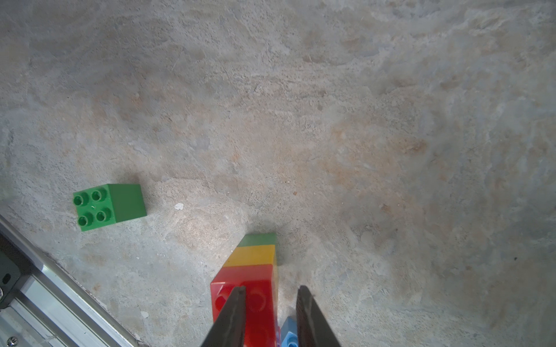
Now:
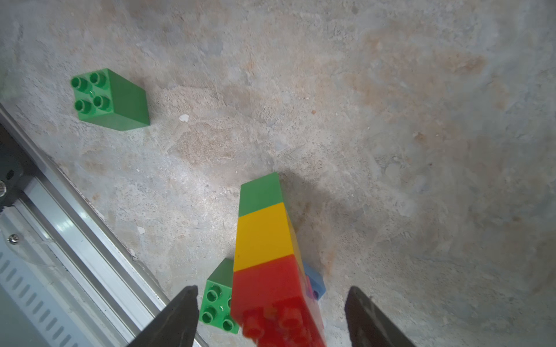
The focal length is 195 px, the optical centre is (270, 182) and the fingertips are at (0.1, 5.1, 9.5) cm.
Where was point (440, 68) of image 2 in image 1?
[394, 151]
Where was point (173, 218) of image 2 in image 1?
[175, 299]
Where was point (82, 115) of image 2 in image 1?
[86, 227]
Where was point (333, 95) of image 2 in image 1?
[310, 178]
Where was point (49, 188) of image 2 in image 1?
[47, 284]
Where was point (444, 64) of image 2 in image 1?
[396, 147]
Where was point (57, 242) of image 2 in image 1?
[58, 338]
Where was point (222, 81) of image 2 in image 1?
[212, 171]
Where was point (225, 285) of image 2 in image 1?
out of view
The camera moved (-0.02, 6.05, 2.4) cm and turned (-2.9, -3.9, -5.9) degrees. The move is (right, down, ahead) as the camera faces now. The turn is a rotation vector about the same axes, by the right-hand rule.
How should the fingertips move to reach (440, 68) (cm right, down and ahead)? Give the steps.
Match in image 1: (394, 151)
Lens distortion: small
Corrected for the turn = (394, 151) rotated by (2.9, 3.9, 5.9) degrees = (418, 153)
Parallax in y = 153 - 68 = 85 px
Pixels from centre = 153 - 182 = -29 px
Depth = (focal length * move down - pixels from centre * move ahead) / parallax = (195 * 6.05 - (-29) * 2.4) / 85 = (1179.75 - (-69.6)) / 85 = 1249.35 / 85 = 14.7 cm
Right of the camera ~ 12.8 cm
Down from the camera ~ -8.0 cm
Offset = (right, down, depth) - fingertips = (12.8, -8.0, 14.7) - (0.1, 5.1, 9.5) = (12.7, -13.1, 5.2) cm
If I closed now, would that point be between the fingertips? no
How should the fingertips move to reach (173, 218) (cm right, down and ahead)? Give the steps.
Match in image 1: (175, 299)
Lens distortion: small, but non-square pixels can throw off triangulation
Depth ~ 18.7 cm
Right of the camera ~ -9.3 cm
Down from the camera ~ 3.2 cm
Offset = (right, down, depth) - fingertips = (-9.3, 3.2, 18.7) - (0.1, 5.1, 9.5) = (-9.4, -1.9, 9.2) cm
If I closed now, would that point be between the fingertips? no
